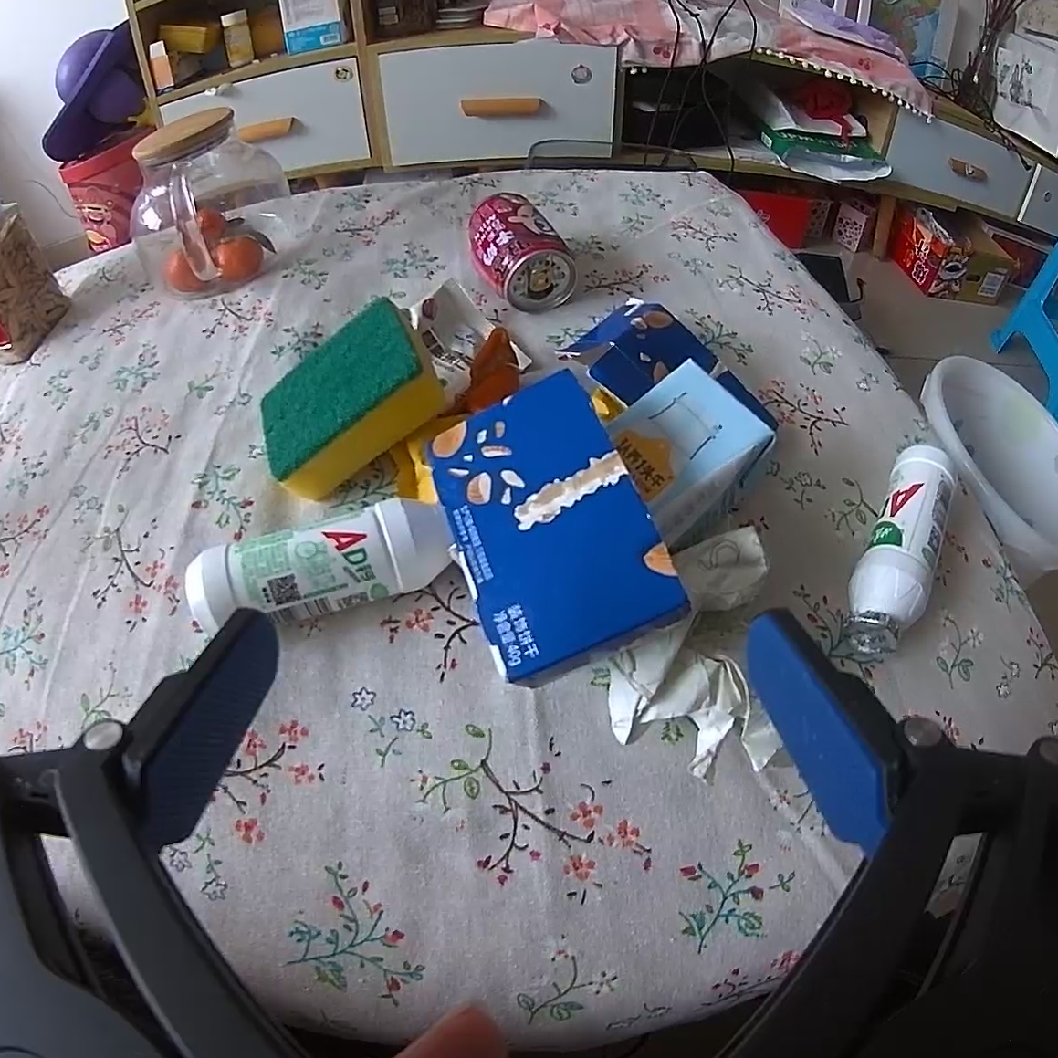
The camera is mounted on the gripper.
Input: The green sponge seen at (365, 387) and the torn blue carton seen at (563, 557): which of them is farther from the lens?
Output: The green sponge is further away.
